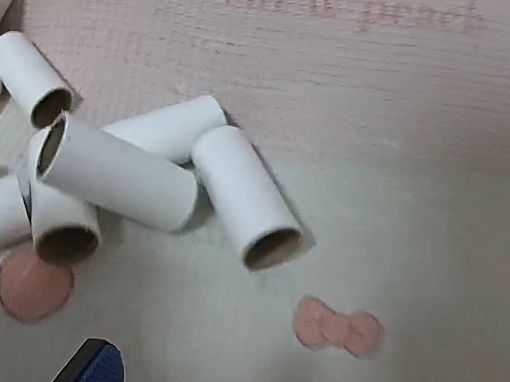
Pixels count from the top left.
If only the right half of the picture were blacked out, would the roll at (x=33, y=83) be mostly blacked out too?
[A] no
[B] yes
A
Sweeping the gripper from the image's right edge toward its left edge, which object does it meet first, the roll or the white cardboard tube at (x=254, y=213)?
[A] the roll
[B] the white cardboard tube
B
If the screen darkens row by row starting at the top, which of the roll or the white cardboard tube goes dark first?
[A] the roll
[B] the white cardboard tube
A
